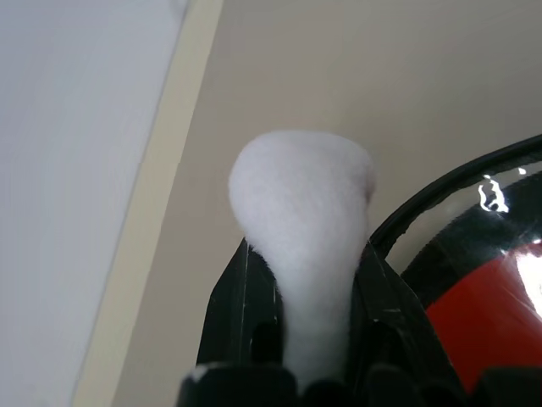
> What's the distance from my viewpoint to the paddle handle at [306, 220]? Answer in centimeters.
6.2 centimeters
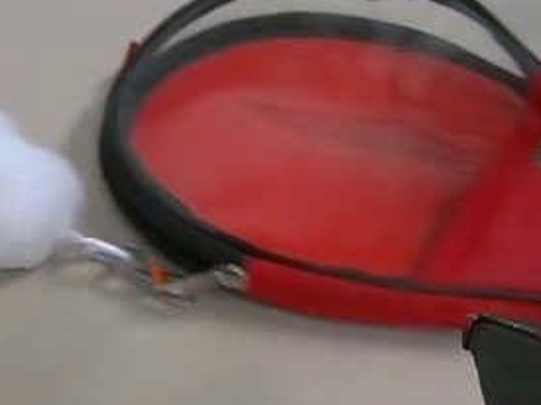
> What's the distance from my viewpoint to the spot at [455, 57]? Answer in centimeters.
31.5 centimeters
